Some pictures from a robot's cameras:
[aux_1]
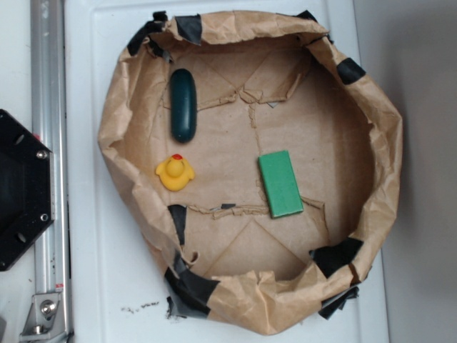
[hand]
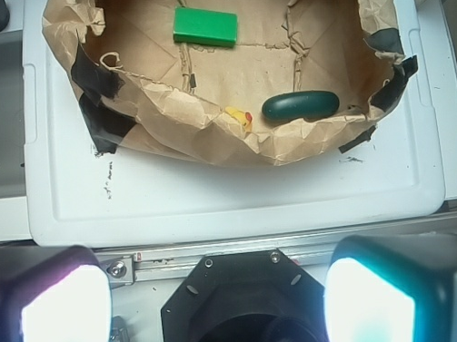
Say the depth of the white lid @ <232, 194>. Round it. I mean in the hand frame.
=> 31cm
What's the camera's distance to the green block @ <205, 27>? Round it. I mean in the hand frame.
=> 29cm
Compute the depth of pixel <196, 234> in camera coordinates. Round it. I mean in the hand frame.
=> 30cm
